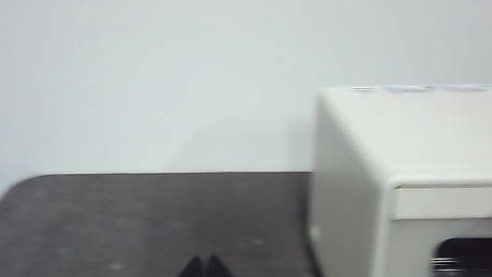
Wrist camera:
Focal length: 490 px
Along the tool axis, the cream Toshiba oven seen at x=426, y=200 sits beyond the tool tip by 17.5 centimeters.
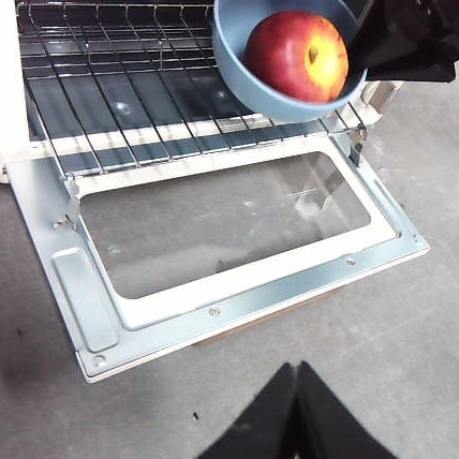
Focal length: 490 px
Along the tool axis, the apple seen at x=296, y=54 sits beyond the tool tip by 26.3 centimeters.
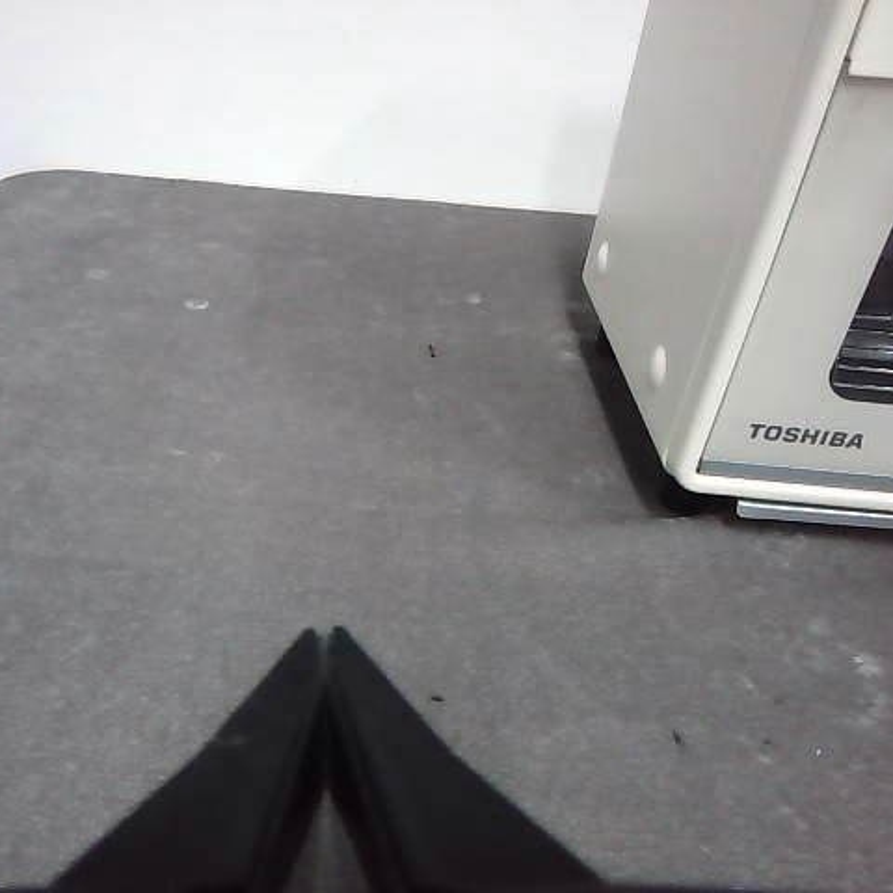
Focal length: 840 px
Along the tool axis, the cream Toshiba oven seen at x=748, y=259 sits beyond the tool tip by 17.7 centimeters.
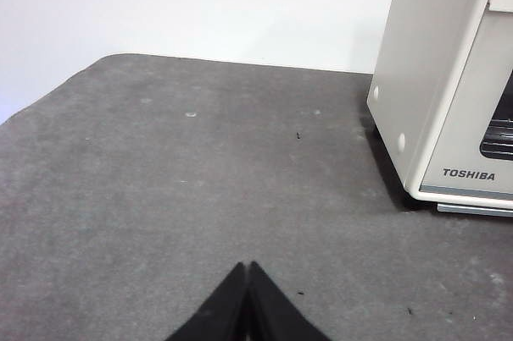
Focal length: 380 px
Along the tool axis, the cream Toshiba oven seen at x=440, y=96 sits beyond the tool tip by 18.0 centimeters.
